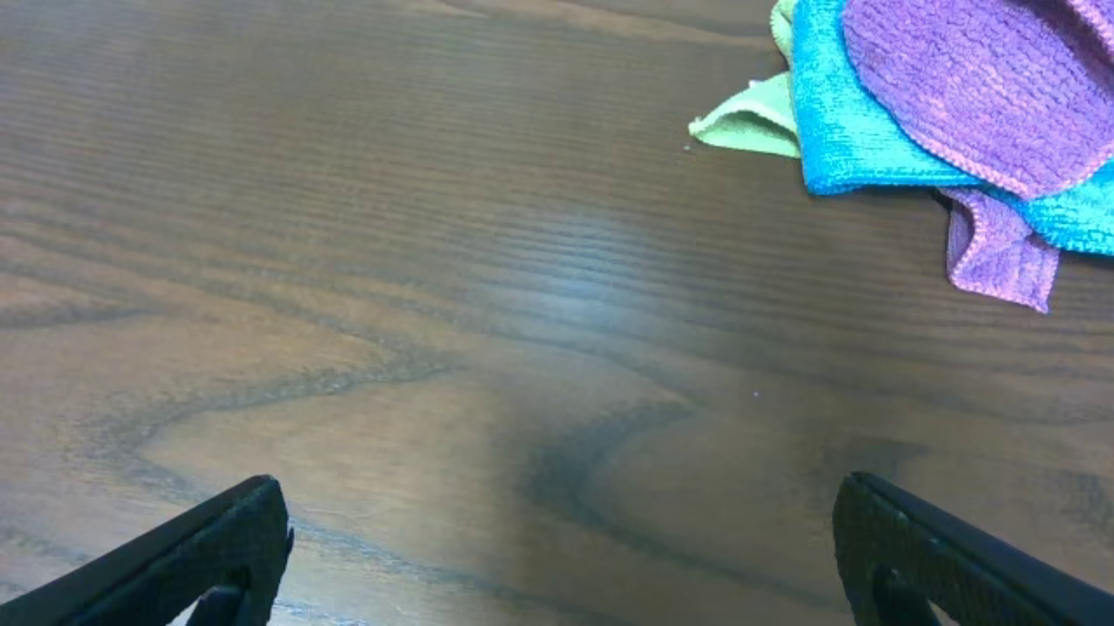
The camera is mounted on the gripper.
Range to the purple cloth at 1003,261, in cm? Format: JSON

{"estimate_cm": 21.4}

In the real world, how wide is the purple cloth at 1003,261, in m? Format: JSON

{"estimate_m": 0.041}

